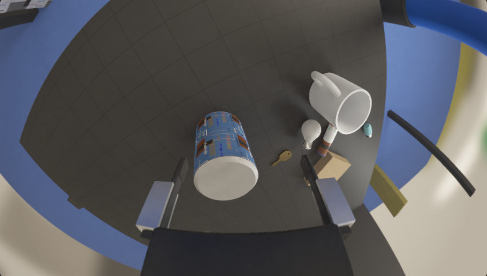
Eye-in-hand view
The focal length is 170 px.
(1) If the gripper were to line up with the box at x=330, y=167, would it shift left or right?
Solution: right
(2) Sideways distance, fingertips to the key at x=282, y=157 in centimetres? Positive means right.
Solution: 7.8
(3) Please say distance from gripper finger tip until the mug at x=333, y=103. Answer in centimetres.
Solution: 15.4
